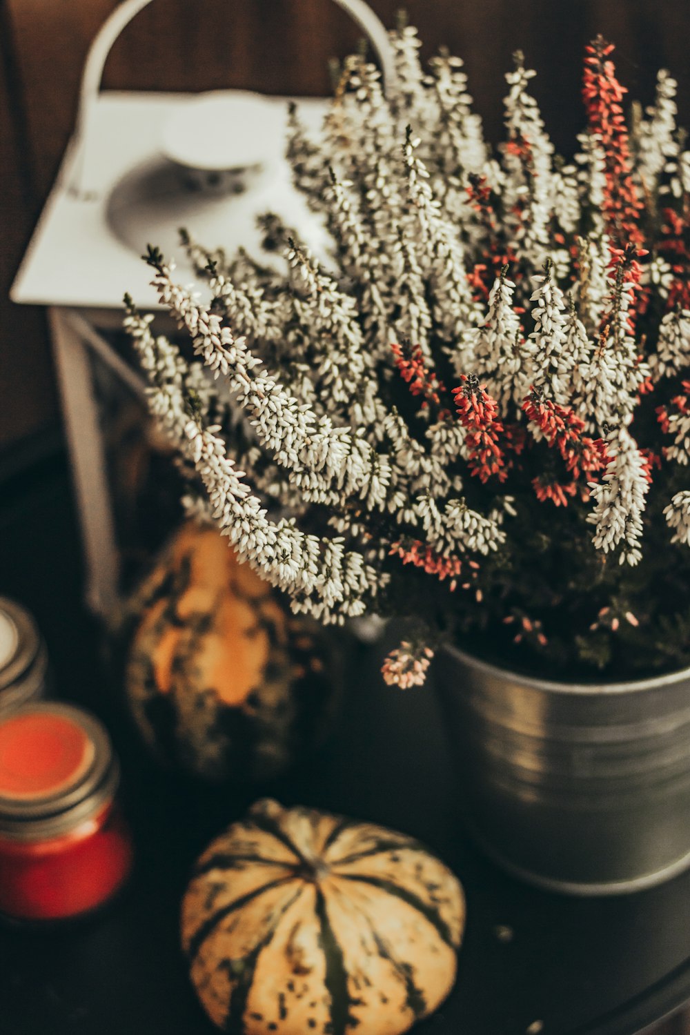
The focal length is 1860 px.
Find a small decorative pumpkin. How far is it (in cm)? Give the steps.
Pixel: (223, 666)
Edge pixels: (173, 539), (270, 777)
Apparent size = √((270 − 173)² + (777 − 539)²) = 257 px
Actual size ≈ 10.7 cm
Depth = focal length × actual size / apparent size = 1860 × 10.7 / 257 = 77.4 cm
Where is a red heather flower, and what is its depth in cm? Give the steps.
Pixel: (611, 142)
Edge pixels: (597, 36), (628, 239)
Apparent size = √((628 − 597)² + (239 − 36)²) = 205 px
Actual size ≈ 6.8 cm
Depth = focal length × actual size / apparent size = 1860 × 6.8 / 205 = 61.7 cm
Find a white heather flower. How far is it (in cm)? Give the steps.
Pixel: (439, 250)
Edge pixels: (408, 132), (459, 334)
Apparent size = √((459 − 408)² + (334 − 132)²) = 208 px
Actual size ≈ 6.7 cm
Depth = focal length × actual size / apparent size = 1860 × 6.7 / 208 = 59.9 cm
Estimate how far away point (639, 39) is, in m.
0.920
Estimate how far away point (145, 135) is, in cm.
89.0
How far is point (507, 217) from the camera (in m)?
0.641
